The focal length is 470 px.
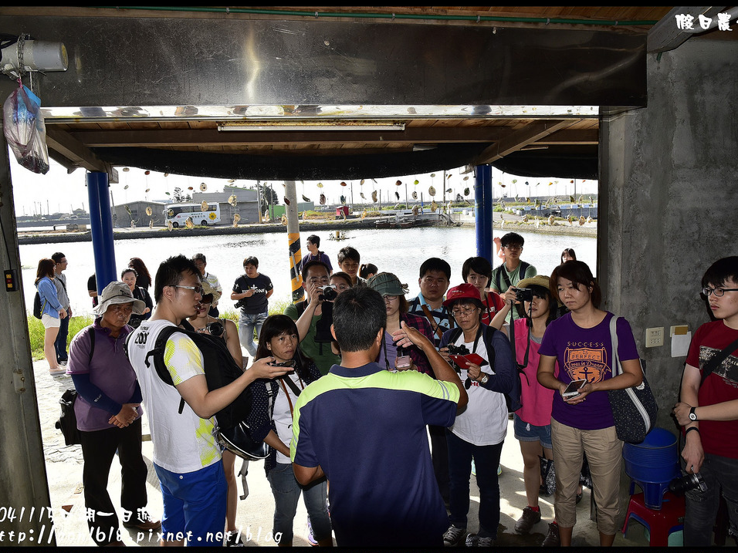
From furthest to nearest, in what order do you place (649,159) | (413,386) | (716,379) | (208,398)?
1. (649,159)
2. (716,379)
3. (208,398)
4. (413,386)

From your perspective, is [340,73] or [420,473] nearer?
[420,473]

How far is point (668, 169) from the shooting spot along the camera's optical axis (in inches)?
116

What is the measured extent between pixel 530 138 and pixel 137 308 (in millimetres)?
3598

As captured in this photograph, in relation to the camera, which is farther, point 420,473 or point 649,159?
point 649,159

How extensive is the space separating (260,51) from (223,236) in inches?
381

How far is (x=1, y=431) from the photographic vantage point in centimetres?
256

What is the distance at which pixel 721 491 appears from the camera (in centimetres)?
239

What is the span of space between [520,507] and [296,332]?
1.99 meters

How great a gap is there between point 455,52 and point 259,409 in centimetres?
218

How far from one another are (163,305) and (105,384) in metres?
0.92

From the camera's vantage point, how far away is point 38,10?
2.37 meters

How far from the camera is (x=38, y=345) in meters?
8.41

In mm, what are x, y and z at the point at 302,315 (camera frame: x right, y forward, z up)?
(-427, 3061, -255)

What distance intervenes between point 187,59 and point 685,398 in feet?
10.2

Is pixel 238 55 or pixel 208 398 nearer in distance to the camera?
pixel 208 398

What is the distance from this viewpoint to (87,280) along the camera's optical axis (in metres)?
6.39

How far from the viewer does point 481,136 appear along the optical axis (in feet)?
16.4

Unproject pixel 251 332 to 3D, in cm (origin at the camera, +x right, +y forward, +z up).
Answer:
(-154, 620, -74)

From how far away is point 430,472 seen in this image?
1.67 m

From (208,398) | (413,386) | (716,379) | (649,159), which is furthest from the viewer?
(649,159)

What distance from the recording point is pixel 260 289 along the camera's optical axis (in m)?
6.05

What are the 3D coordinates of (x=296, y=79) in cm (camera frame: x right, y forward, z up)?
(-39, 251, 105)
